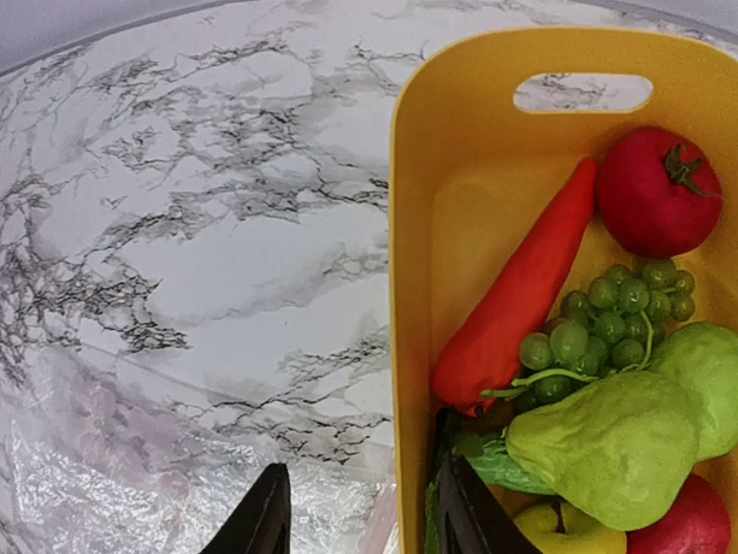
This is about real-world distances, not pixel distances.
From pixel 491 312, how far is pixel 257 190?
18.4 centimetres

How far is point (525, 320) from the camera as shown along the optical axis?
0.203 m

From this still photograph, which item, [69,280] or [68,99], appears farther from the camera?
[68,99]

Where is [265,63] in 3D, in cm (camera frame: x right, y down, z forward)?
(-8.6, -17.9, 31.0)

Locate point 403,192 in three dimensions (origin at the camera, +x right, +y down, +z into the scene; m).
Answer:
(0.014, -0.034, 0.163)

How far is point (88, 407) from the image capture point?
0.288 meters

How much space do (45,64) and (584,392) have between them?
0.672 metres

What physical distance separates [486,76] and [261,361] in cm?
21.9

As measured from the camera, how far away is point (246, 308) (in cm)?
27.6

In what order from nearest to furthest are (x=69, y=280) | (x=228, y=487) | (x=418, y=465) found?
(x=418, y=465), (x=228, y=487), (x=69, y=280)

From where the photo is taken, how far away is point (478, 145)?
0.231 meters

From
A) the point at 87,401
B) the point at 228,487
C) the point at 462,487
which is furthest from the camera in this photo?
the point at 87,401

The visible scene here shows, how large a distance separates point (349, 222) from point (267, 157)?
8.4 centimetres

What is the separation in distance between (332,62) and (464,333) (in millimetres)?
230

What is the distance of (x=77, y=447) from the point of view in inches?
11.21

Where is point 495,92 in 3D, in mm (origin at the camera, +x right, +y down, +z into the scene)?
(63, -91, 185)

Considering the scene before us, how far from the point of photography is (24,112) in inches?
14.89

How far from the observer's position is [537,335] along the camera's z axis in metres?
0.192

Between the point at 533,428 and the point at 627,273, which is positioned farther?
the point at 627,273

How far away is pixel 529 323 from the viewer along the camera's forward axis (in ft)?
0.668

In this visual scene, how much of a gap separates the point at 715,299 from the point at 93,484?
0.498 meters

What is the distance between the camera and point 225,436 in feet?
0.867

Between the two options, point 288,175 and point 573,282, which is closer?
point 573,282
